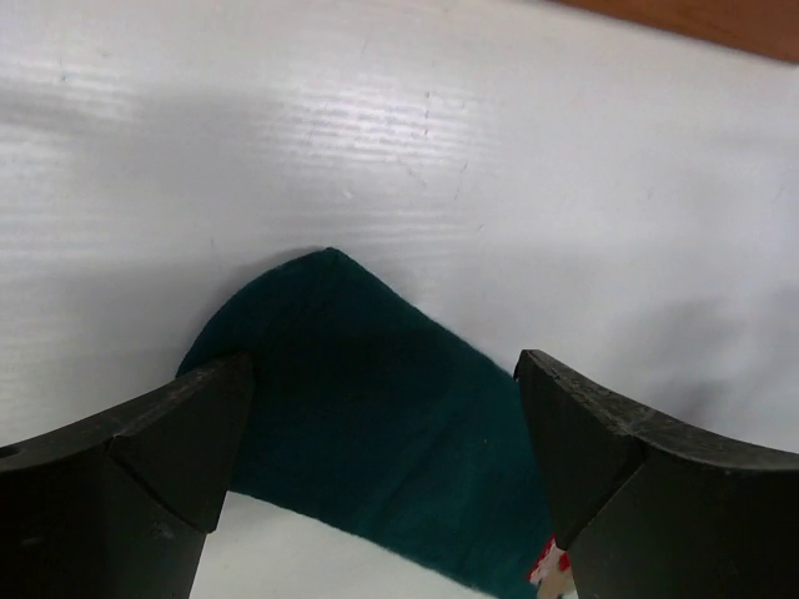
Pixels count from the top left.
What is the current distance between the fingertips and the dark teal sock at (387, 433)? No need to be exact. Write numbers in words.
Thirty-six millimetres.

